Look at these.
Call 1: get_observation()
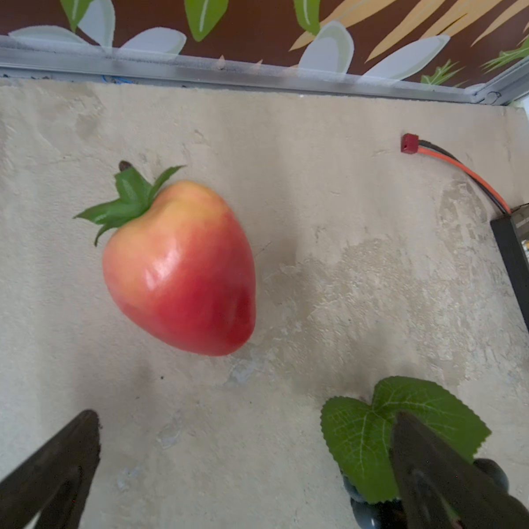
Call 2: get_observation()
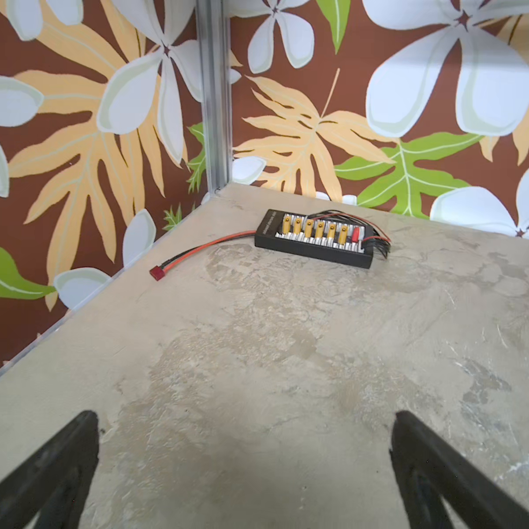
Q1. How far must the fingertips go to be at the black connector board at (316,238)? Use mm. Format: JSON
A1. {"value_mm": 290}

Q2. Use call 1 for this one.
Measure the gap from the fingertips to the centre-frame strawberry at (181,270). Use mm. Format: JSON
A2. {"value_mm": 54}

